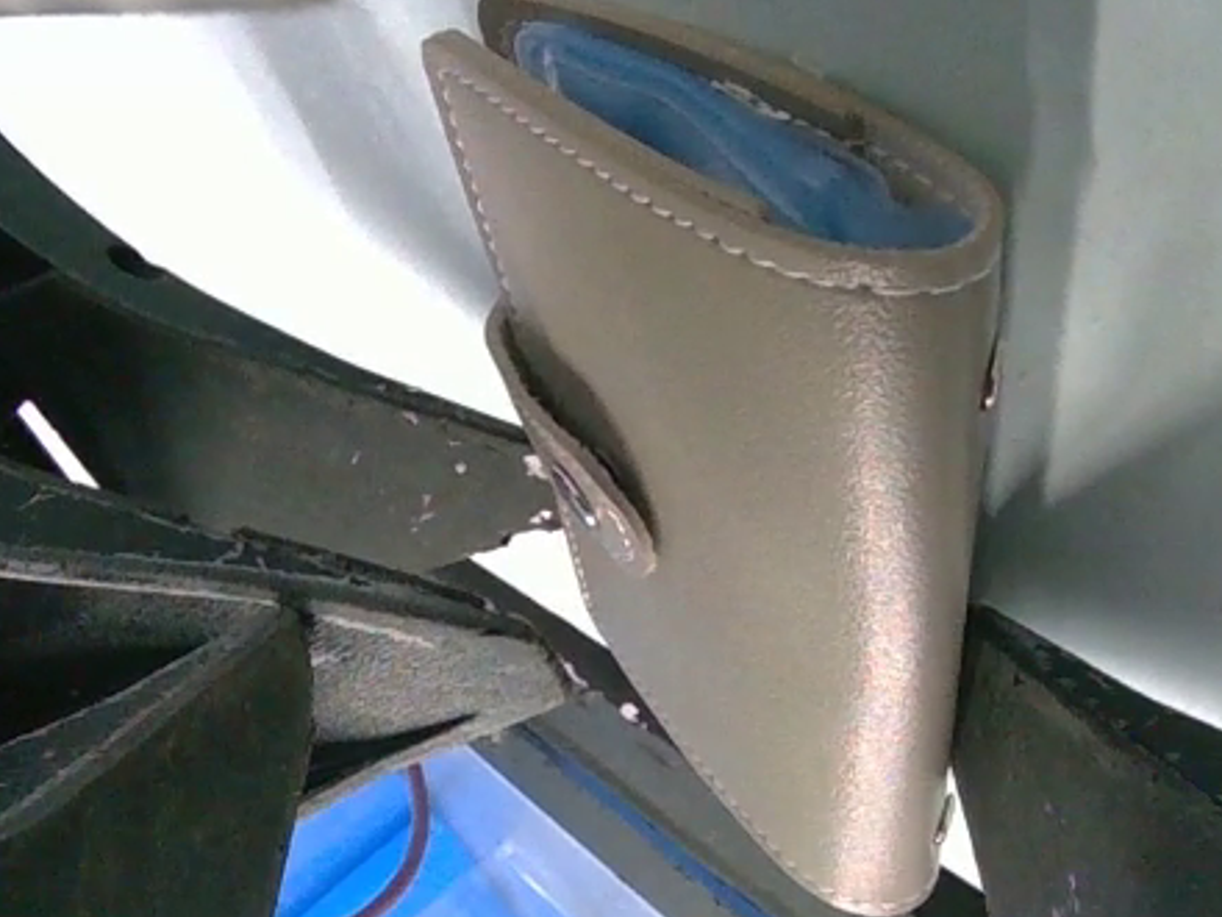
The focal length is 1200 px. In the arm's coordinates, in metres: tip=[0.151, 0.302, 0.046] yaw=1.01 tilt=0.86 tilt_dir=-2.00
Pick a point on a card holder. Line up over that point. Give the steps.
Card holder: at (745, 362)
Where the gripper would land: (667, 595)
Error right in the picture ≈ 0.007 m
Error up in the picture ≈ 0.053 m
Picture right, in the arm's axes = (cos(yaw), sin(yaw)) = (cos(1.01), sin(1.01)) = (0.532, 0.847)
Picture up, in the arm's axes = (-sin(yaw), cos(yaw)) = (-0.847, 0.532)
Move = error right * picture right + error up * picture up = 0.007 * (0.532, 0.847) + 0.053 * (-0.847, 0.532) = (-0.041, 0.034) m
New position = tip + move = (0.151, 0.302) + (-0.041, 0.034) = (0.110, 0.336) m
Length of the move = sqrt((-0.041)^2 + 0.034^2) = 0.053 m
Already lined up (within 0.02 m)? 0.053 >= 0.02, so no
